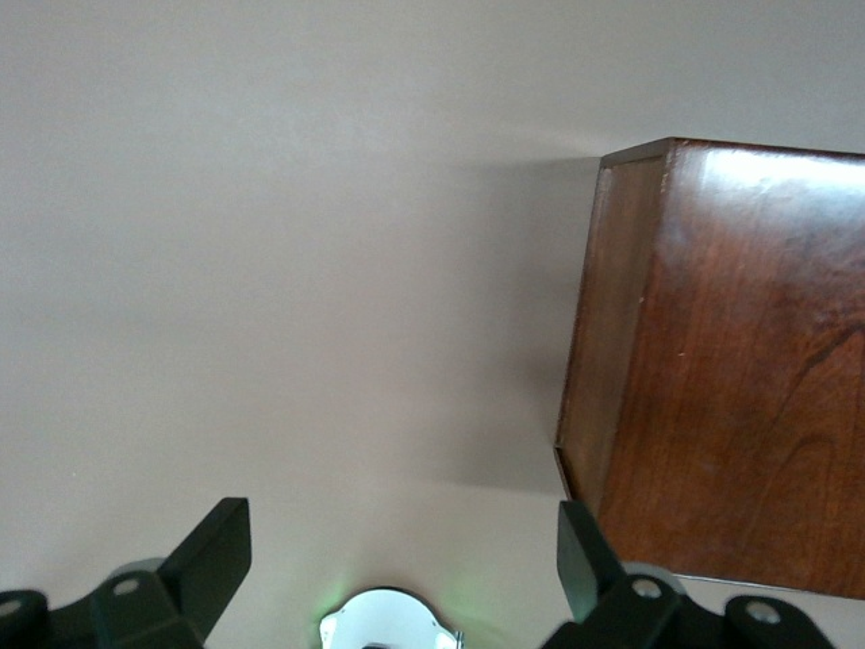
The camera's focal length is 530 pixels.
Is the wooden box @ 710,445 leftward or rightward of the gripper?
right
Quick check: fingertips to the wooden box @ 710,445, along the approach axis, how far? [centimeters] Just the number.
23.7
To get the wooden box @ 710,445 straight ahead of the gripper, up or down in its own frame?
down
